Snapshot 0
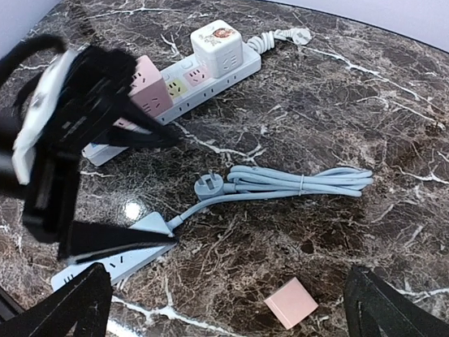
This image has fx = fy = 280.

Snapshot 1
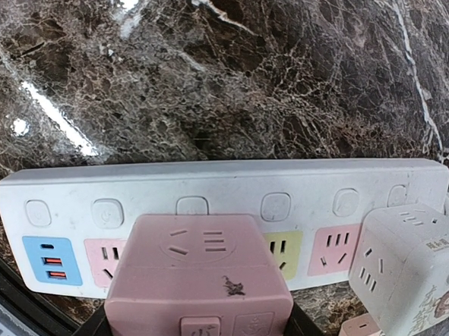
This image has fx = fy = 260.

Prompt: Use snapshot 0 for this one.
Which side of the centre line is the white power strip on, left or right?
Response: Left.

